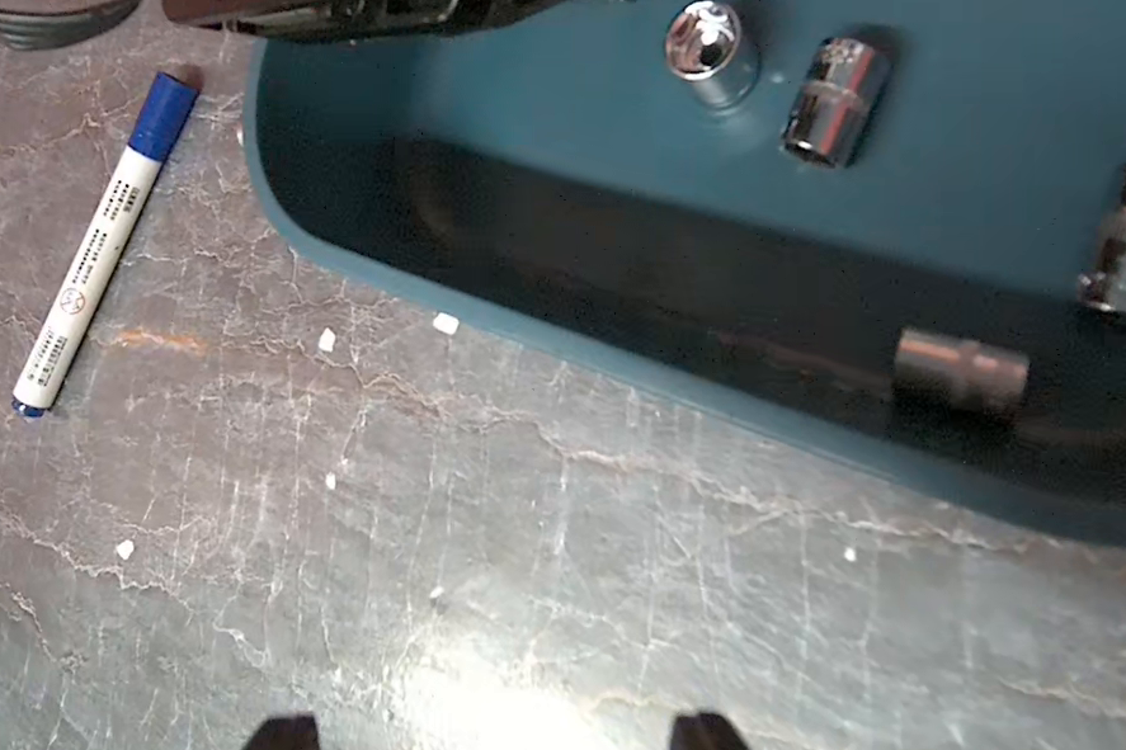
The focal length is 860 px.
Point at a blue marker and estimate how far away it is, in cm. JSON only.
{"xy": [168, 98], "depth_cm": 34.7}
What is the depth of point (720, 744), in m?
0.09
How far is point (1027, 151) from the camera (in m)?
0.19
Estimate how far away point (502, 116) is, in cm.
26.9
